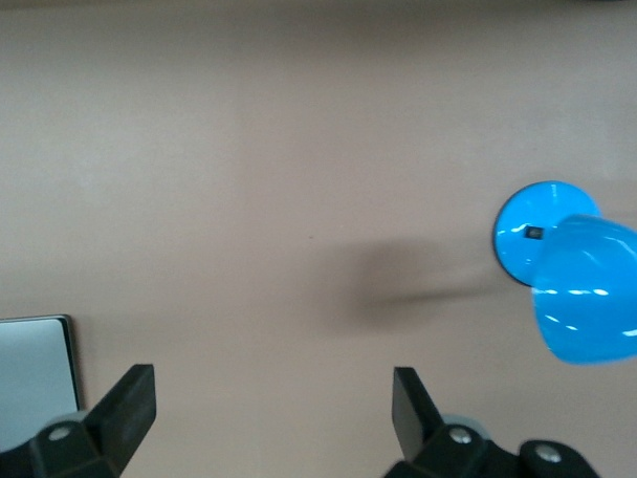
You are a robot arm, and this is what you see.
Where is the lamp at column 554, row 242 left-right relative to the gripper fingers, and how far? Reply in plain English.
Centering the tool tip on the lamp at column 554, row 242 calls for a sideways translation of 0.202 m to the right.

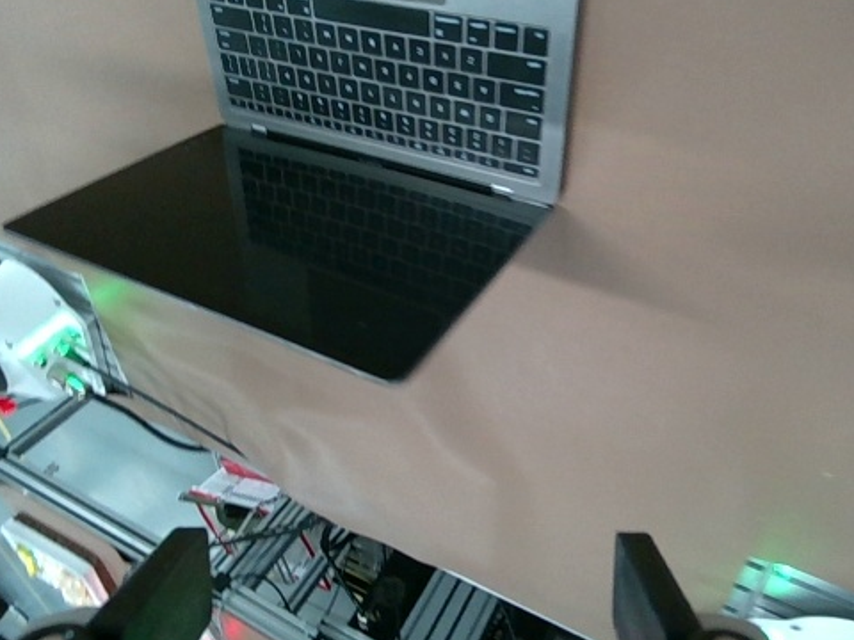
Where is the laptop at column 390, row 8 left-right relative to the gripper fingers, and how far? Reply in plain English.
Centering the tool tip on the laptop at column 390, row 8 calls for a sideways translation of 0.034 m to the left.

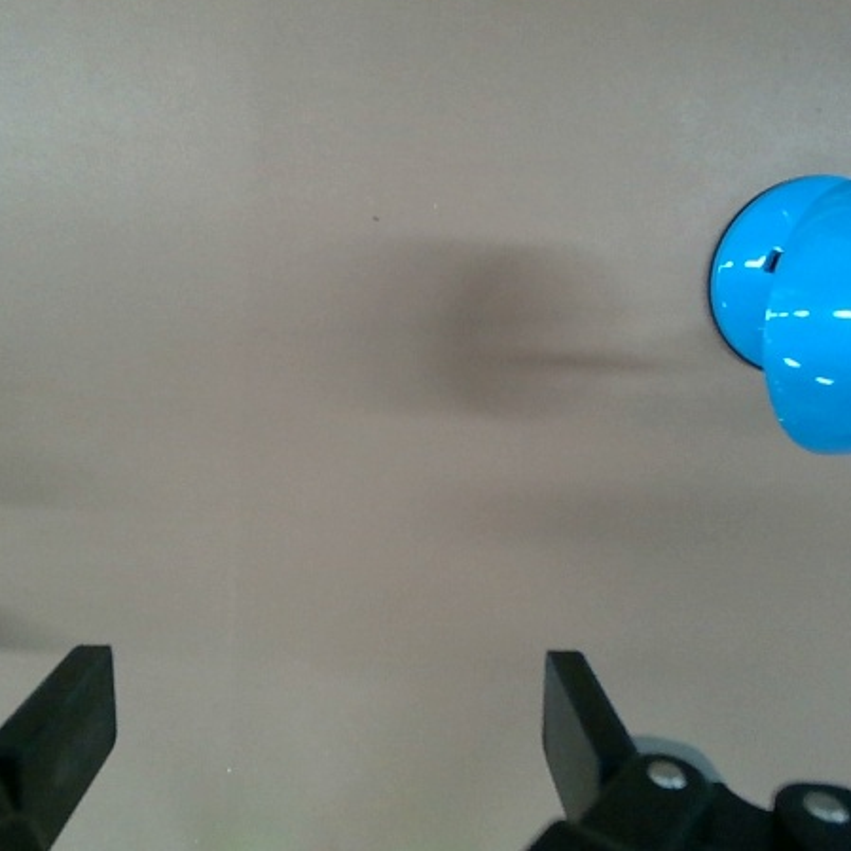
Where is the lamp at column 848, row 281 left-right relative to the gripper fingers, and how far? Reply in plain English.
Centering the tool tip on the lamp at column 848, row 281 calls for a sideways translation of 0.195 m to the right.

